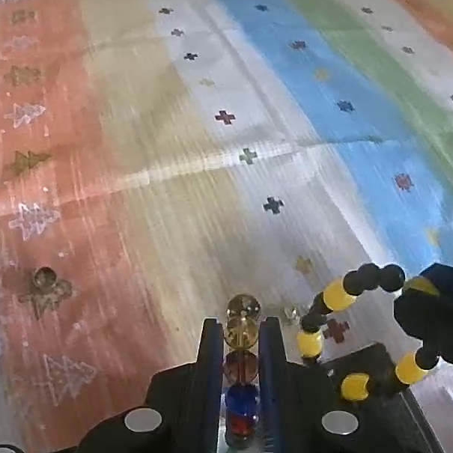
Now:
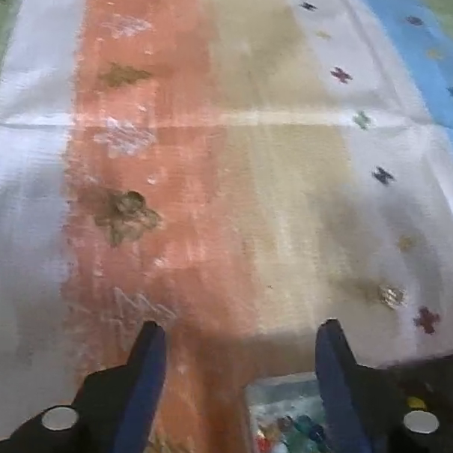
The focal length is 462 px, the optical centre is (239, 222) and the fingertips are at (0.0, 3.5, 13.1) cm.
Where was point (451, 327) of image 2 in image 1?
[361, 333]
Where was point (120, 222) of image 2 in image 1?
[39, 296]
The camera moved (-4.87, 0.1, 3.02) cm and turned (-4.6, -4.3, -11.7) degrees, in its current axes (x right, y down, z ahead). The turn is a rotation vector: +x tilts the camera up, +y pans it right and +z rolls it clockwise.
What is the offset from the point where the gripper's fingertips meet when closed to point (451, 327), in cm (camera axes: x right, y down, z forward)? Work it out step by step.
Same point in image 1: (361, 333)
Lens distortion: too large to triangulate
Estimated depth ~ 28.9 cm
Right of the camera ~ 14.6 cm
Down from the camera ~ 7.3 cm
Offset = (right, down, depth) - fingertips = (14.6, 7.3, 28.9) - (0.0, 3.5, 13.1) = (14.6, 3.8, 15.8) cm
Would the fingertips close on that exact spot? no
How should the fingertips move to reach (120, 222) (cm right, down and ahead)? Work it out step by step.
Same point in image 1: (39, 296)
Lens distortion: too large to triangulate
Estimated depth ~ 28.4 cm
Right of the camera ~ -7.5 cm
Down from the camera ~ 0.0 cm
Offset = (right, down, depth) - fingertips = (-7.5, 0.0, 28.4) - (0.0, 3.5, 13.1) = (-7.5, -3.5, 15.3) cm
Would the fingertips close on that exact spot? no
